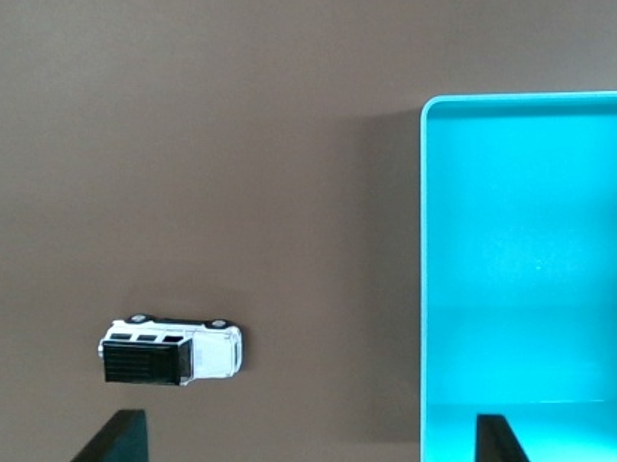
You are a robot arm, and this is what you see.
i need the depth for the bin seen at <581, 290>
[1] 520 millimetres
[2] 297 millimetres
[1]
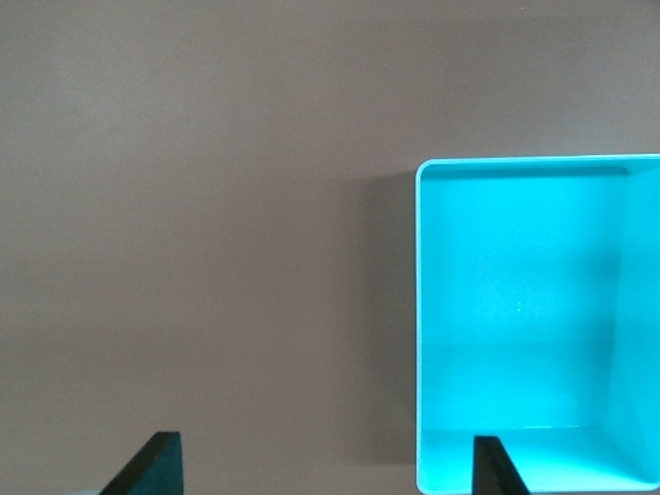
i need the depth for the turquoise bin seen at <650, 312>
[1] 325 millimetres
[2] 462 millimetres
[2]
